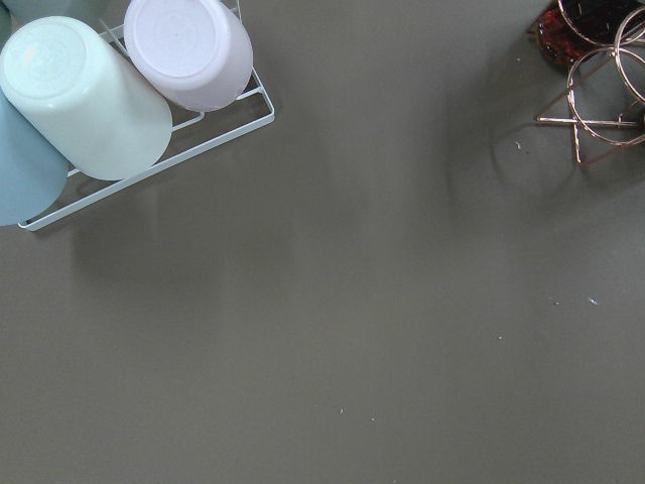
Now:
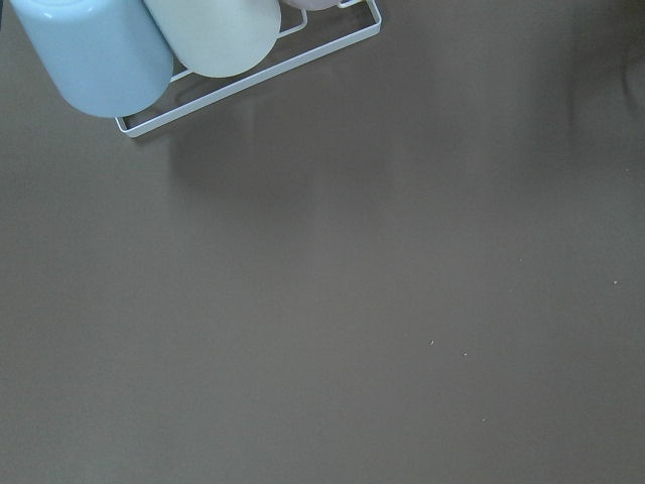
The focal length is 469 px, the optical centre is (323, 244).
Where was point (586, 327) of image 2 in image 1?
[479, 380]
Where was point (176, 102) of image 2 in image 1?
[78, 193]
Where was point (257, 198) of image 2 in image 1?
[164, 282]
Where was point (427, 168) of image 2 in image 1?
[327, 244]
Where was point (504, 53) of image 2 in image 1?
[388, 136]
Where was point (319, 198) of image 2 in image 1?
[226, 278]
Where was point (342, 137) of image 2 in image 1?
[245, 219]
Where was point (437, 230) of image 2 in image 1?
[340, 301]
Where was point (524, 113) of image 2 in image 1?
[410, 189]
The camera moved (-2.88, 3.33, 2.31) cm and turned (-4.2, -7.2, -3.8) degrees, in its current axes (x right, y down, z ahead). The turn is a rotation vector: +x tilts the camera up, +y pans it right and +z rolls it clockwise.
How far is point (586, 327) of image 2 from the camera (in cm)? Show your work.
In image 1: (479, 380)
Lens distortion: small
Corrected for the turn = (479, 380) rotated by (4.2, 7.2, 3.8) degrees = (535, 361)
Disparity in x = 535 - 586 = -51 px
Pixels from centre = 535 - 323 = 212 px
Depth = (focal length · move right - pixels from centre · move ahead) / disparity = (469 · (-2.88) - 212 · 2.31) / (-51) = (-1350.72 - 489.72) / (-51) = -1840.44 / (-51) = 36.1 cm
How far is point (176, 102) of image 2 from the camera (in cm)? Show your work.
In image 1: (78, 193)
Lens distortion: small
Corrected for the turn = (78, 193) rotated by (4.2, 7.2, 3.8) degrees = (151, 148)
Disparity in y = 148 - 102 = 46 px
Pixels from centre = 148 - 244 = -96 px
Depth = (focal length · move down - pixels from centre · move ahead) / disparity = (469 · 3.33 - (-96) · 2.31) / 46 = (1561.77 - (-221.76)) / 46 = 1783.53 / 46 = 38.8 cm
